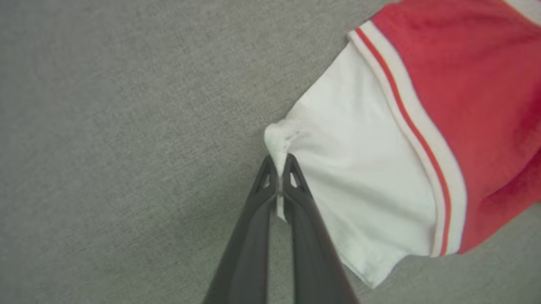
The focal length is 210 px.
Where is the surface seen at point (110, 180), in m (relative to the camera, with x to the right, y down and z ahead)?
(-0.100, 0.018, 0.132)

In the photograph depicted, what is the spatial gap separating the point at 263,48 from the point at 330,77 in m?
0.046

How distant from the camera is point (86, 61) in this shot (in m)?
0.130

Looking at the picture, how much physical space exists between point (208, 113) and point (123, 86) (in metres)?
0.056

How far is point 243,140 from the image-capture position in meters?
0.133

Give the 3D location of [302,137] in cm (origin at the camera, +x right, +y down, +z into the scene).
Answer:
(1.9, -0.9, 12.8)

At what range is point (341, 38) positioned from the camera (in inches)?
5.23

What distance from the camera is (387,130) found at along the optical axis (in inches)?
5.29

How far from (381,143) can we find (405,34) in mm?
70

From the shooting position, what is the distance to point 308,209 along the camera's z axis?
0.073 metres

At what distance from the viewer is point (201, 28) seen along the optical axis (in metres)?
0.131

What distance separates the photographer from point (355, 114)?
0.441 feet

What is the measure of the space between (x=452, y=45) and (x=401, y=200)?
0.107 metres

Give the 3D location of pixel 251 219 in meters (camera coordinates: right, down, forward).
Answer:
(-0.006, 0.021, 0.068)

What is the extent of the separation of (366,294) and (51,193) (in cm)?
22.1

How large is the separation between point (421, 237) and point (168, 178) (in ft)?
0.549

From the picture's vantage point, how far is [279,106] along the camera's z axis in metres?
0.133

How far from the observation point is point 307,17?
13.2 cm
